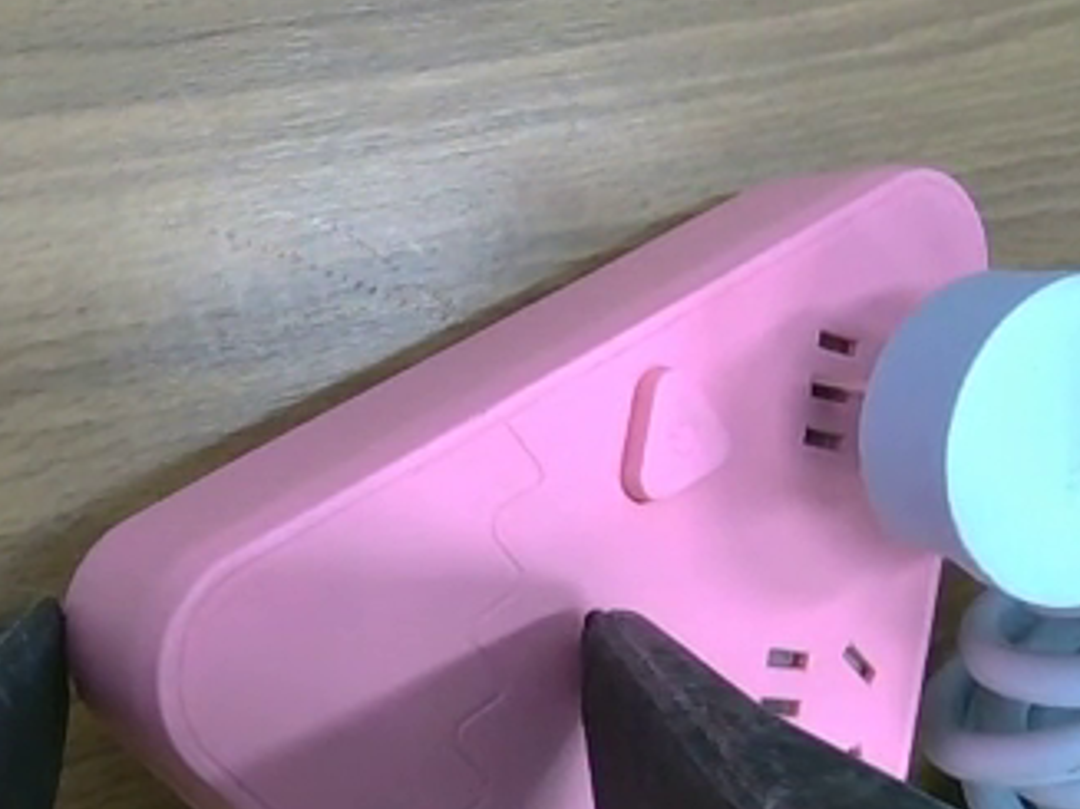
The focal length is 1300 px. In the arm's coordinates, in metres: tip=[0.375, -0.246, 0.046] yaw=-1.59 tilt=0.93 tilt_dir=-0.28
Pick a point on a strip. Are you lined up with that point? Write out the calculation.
Strip: pixel (401, 642)
Spot straight below the gripper: (324, 634)
Gap right in the image ≈ 0.004 m
Gap up in the image ≈ 0.001 m
Image right, in the arm's axes = (cos(yaw), sin(yaw)) = (cos(-1.59), sin(-1.59)) = (-0.019, -1.000)
Image up, in the arm's axes = (-sin(yaw), cos(yaw)) = (1.000, -0.019)
Move = gap right * image right + gap up * image up = 0.004 * (-0.019, -1.000) + 0.001 * (1.000, -0.019) = (0.001, -0.004) m
Target = tip + move = (0.375, -0.246) + (0.001, -0.004) = (0.376, -0.250) m
Length of the move = sqrt(0.001^2 + (-0.004)^2) = 0.004 m
Lined up (within 0.02 m)? 0.004 < 0.02, so yes
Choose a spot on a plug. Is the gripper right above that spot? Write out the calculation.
Plug: pixel (1045, 427)
Spot straight below the gripper: (324, 634)
Gap right in the image ≈ 0.067 m
Gap up in the image ≈ 0.023 m
Image right, in the arm's axes = (cos(yaw), sin(yaw)) = (cos(-1.59), sin(-1.59)) = (-0.019, -1.000)
Image up, in the arm's axes = (-sin(yaw), cos(yaw)) = (1.000, -0.019)
Move = gap right * image right + gap up * image up = 0.067 * (-0.019, -1.000) + 0.023 * (1.000, -0.019) = (0.022, -0.067) m
Target = tip + move = (0.375, -0.246) + (0.022, -0.067) = (0.397, -0.313) m
Length of the move = sqrt(0.022^2 + (-0.067)^2) = 0.071 m
Lined up (within 0.02 m)? 0.071 >= 0.02, so no
